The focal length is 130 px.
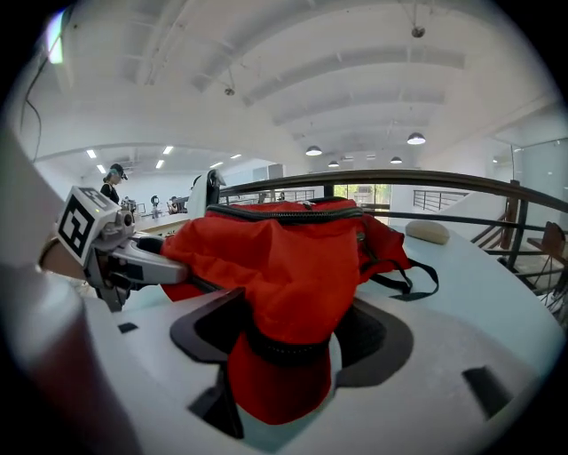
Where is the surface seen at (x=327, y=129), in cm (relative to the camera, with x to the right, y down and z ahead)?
(173.9, -379.0, 457.5)

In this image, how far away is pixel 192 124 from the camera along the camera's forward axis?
238.0 centimetres

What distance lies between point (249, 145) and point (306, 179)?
13.581 ft

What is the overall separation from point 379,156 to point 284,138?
4500mm

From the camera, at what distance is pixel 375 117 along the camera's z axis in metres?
3.338

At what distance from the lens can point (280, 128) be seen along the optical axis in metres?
4.640

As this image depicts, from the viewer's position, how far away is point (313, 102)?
3.234 m

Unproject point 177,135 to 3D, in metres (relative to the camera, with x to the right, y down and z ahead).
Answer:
(-2.429, -2.019, 2.240)

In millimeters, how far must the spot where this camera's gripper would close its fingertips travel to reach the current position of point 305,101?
4935

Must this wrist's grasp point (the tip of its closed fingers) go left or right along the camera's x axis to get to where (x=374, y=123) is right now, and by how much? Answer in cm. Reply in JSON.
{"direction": "right", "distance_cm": 331.8}

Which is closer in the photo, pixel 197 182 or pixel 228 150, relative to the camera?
pixel 197 182

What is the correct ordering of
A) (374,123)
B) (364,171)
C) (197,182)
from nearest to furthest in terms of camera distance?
(364,171) < (197,182) < (374,123)

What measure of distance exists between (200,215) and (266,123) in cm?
467.1

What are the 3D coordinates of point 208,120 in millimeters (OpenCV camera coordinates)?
(-1943, -2639, 2634)

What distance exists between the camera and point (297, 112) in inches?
146.79

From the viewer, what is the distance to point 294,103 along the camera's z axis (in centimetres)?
329.6

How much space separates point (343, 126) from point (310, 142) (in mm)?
1836

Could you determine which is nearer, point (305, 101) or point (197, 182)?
point (197, 182)

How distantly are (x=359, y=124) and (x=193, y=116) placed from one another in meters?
5.387

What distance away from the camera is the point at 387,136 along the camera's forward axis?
4.139m

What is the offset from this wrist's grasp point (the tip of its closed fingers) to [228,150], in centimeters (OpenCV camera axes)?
(-164.5, -222.2, 340.1)

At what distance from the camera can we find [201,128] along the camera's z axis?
2.600m

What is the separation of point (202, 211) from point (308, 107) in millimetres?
4617

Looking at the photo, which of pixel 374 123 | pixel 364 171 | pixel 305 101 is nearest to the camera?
pixel 364 171

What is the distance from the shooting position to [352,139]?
4.974 m
